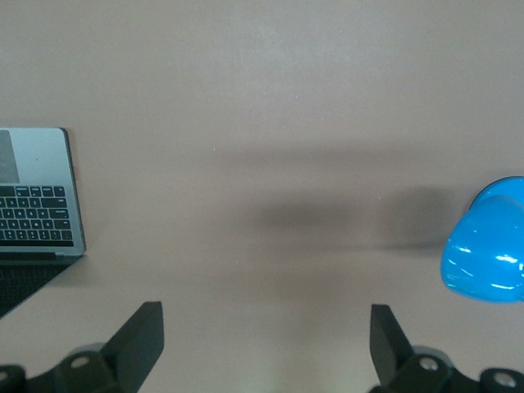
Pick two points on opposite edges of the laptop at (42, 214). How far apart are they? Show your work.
Actual size: about 23.4 cm
Edges: (42, 128), (42, 285)
Apparent size = 285 - 128 = 157 px
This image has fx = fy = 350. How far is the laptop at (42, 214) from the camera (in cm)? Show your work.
Depth = focal length * actual size / apparent size = 350 * 23.4 / 157 = 52.2 cm
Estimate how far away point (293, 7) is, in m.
0.49
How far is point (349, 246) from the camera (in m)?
0.58
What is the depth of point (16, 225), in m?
0.57
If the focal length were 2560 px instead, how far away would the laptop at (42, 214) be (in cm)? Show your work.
Depth = focal length * actual size / apparent size = 2560 * 23.4 / 157 = 381.6 cm
